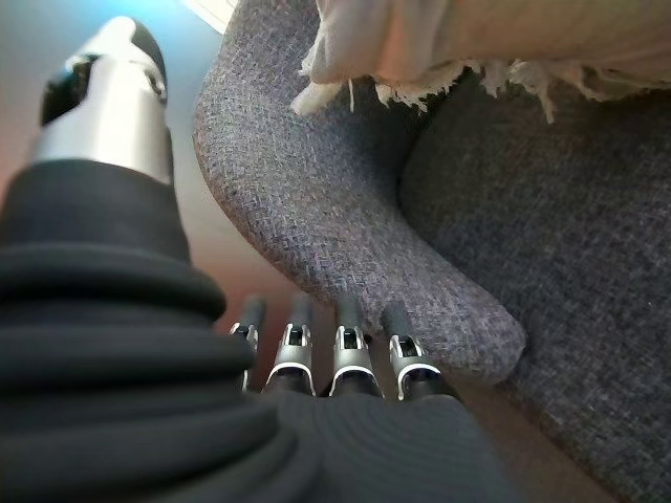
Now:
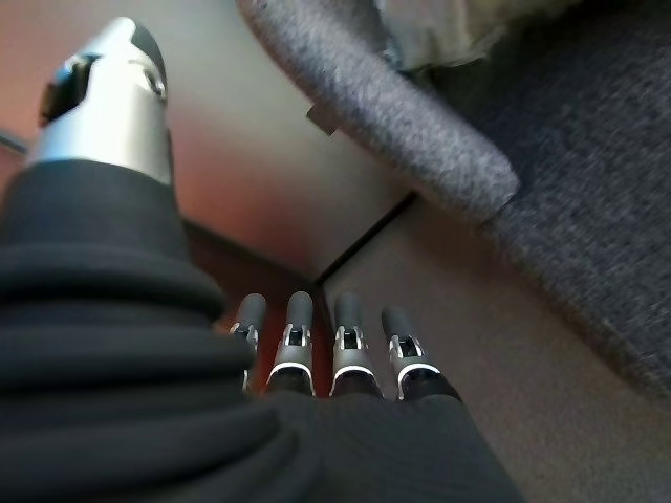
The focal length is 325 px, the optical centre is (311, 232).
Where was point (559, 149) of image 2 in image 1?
[556, 296]
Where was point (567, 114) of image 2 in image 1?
[552, 257]
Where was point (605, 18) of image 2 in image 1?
[555, 158]
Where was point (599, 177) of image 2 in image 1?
[613, 335]
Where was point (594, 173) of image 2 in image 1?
[607, 329]
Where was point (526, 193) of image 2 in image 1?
[538, 347]
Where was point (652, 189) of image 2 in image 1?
out of view
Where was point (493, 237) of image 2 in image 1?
[517, 397]
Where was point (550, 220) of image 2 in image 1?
[578, 387]
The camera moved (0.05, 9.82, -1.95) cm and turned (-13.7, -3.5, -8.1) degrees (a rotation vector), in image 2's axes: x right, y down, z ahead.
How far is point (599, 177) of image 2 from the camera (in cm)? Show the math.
Match in image 1: (613, 335)
Lens distortion: too large to triangulate
Depth: about 28.3 cm
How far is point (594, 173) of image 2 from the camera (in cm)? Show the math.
Match in image 1: (607, 329)
Lens distortion: too large to triangulate
Depth: about 28.8 cm
